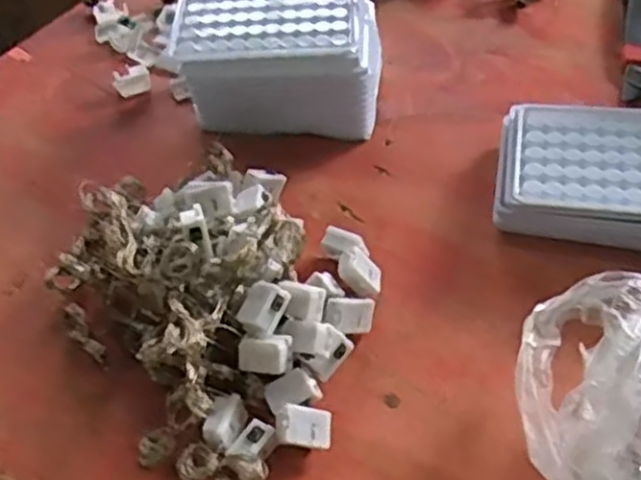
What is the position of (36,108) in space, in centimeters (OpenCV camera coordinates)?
(-22.2, -10.3, 58.8)

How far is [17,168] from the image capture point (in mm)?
531

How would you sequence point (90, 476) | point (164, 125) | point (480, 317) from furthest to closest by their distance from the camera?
1. point (164, 125)
2. point (480, 317)
3. point (90, 476)

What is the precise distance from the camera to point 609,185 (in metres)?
0.454

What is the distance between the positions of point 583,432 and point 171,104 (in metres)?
0.387

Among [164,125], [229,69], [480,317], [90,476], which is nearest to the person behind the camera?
[90,476]

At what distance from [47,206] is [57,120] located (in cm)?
10.0

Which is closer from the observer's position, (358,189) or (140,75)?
(358,189)

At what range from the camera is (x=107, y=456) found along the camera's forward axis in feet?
1.305

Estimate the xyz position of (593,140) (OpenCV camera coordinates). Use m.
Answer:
(0.174, -0.064, 0.483)

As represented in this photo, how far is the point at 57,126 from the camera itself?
0.571m

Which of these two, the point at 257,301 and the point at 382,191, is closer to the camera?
the point at 257,301

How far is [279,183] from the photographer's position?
49.8 centimetres

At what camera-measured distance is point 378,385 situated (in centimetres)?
41.6

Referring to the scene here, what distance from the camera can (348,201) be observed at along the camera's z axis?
0.508 meters

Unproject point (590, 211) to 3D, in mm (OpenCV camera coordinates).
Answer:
(161, -17, 451)

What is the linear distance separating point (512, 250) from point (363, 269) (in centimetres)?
10.2

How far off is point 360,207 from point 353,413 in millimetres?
152

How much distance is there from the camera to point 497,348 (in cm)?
43.6

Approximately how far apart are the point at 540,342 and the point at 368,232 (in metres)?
0.139

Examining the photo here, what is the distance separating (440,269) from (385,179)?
0.085 metres

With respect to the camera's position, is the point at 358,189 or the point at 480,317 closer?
the point at 480,317

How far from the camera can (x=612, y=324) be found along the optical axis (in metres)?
0.374
